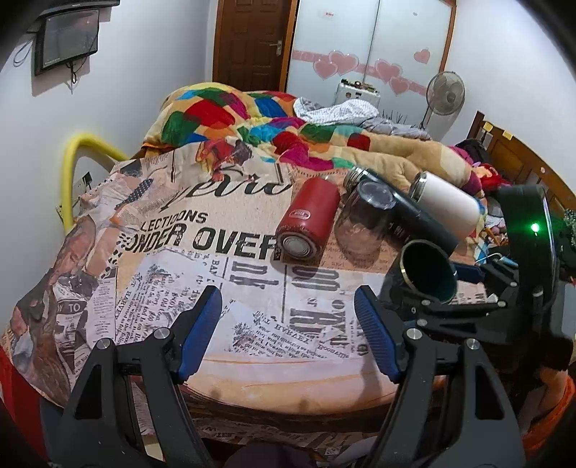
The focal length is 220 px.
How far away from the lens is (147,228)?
0.341 meters

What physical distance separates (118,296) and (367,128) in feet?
3.006

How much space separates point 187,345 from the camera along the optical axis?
0.069 meters

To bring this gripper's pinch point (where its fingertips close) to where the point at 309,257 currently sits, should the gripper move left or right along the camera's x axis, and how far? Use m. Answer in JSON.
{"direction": "right", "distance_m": 0.025}

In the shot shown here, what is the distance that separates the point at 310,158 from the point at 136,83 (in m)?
1.469

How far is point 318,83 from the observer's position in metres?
1.733

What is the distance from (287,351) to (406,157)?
728 millimetres

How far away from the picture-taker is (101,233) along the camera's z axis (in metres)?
0.314

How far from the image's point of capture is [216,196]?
353 millimetres

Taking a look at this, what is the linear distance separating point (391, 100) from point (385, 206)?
84.62 inches

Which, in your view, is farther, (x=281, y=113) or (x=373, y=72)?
(x=373, y=72)

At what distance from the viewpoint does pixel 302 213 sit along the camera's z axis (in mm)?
252

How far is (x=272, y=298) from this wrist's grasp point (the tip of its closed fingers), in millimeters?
119

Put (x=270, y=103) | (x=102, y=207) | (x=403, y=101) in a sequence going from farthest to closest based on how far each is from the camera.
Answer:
(x=403, y=101)
(x=270, y=103)
(x=102, y=207)

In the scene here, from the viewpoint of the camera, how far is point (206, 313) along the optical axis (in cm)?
9.2

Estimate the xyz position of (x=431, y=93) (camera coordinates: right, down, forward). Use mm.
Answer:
(1129, -1098, 1220)

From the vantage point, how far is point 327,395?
0.172 m

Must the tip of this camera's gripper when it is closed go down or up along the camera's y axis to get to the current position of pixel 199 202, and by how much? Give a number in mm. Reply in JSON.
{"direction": "up", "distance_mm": 83}

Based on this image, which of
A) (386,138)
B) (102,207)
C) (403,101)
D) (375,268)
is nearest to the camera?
(375,268)

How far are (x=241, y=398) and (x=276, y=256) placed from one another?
0.579 feet

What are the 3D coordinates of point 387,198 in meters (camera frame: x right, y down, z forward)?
(0.125, -0.042, 0.257)

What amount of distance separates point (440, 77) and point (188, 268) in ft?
6.538

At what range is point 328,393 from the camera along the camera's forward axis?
6.84 inches

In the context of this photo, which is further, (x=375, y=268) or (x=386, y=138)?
(x=386, y=138)

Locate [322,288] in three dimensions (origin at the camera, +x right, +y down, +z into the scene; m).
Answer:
(0.041, 0.067, 0.256)

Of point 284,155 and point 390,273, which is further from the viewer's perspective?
point 284,155

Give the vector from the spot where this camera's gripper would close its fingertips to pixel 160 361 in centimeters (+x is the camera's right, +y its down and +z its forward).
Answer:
(-4.3, 0.9, -7.4)
